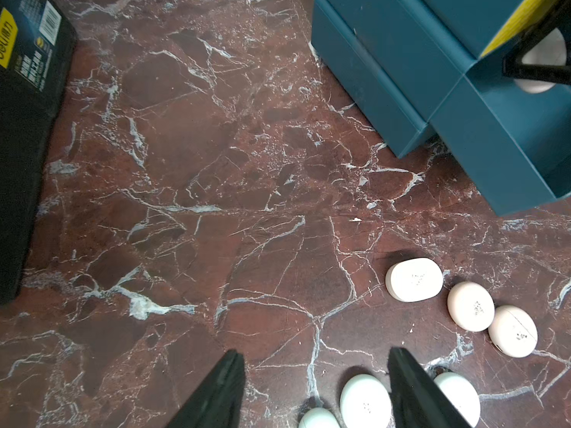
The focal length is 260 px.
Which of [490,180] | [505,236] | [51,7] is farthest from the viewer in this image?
[51,7]

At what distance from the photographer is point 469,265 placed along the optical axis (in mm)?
289

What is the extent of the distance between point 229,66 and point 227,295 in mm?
286

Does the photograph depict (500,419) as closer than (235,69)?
Yes

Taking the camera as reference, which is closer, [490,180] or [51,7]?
[490,180]

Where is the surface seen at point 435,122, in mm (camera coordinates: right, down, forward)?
(143, -81, 229)

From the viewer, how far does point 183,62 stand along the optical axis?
370 mm

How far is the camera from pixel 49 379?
0.903ft

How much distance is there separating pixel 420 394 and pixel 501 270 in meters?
0.317

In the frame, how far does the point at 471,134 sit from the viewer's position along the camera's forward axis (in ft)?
0.651

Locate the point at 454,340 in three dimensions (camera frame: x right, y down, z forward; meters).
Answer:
(0.189, 0.132, 0.268)

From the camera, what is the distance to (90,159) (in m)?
0.334

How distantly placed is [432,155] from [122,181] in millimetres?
390

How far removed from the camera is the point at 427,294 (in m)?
0.257

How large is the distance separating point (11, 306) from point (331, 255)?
0.328 meters

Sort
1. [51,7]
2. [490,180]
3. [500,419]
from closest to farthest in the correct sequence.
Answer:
[490,180] → [500,419] → [51,7]

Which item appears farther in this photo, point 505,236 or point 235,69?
point 235,69

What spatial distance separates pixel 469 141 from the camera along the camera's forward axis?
203 mm

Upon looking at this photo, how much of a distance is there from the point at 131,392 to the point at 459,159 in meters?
0.373

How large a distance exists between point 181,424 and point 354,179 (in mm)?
294

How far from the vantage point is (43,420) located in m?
0.266

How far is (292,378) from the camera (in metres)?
0.266

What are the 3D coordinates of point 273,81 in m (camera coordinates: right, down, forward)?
(-0.014, -0.172, 0.361)
